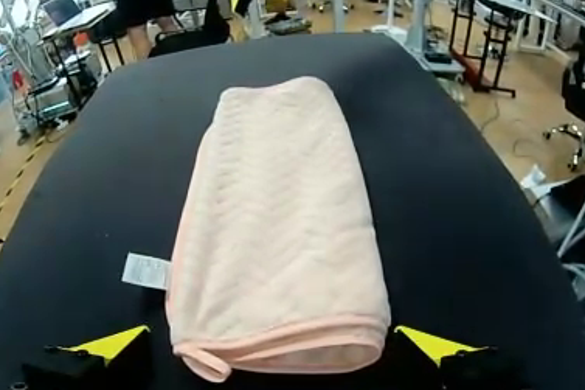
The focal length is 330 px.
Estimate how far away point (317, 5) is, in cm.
292.0
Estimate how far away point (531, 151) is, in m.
1.323
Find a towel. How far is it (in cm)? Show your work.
Position in the image: (276, 226)
Opposite edges: (174, 248), (371, 217)
Apparent size = √((371 − 174)² + (248 − 217)²) = 199 px
Physical size ≈ 16.3 cm
Distance from the camera = focal length × physical size ÷ apparent size = 330 × 16.3 ÷ 199 = 27.0 cm
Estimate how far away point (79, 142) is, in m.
0.476
